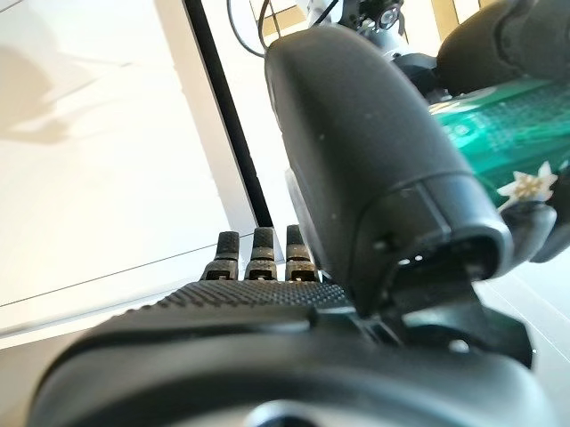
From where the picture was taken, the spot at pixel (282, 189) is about 15in away.
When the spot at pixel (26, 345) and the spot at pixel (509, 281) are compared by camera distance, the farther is the spot at pixel (26, 345).
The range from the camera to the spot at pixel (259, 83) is 14in.
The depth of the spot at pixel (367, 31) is 8in.
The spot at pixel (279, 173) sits 15in from the camera.
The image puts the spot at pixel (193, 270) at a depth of 17in.
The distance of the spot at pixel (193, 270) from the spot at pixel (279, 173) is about 8in.
